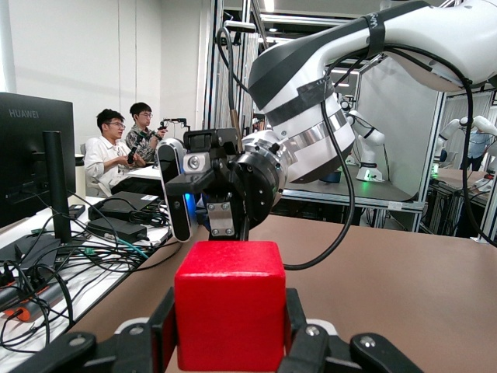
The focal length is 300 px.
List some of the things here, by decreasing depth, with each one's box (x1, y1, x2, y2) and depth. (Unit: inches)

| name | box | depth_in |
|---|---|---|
| black computer monitor | [0, 92, 75, 228] | 31.5 |
| orange and gray power strip | [4, 283, 64, 322] | 24.4 |

